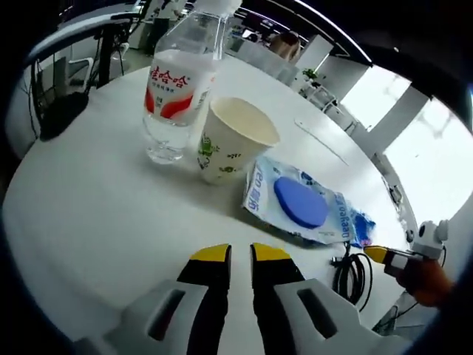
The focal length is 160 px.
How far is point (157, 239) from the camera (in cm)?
11.5
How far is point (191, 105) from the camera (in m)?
0.107
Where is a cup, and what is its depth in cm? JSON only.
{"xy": [239, 132], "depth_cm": 11.3}
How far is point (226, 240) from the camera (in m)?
0.145
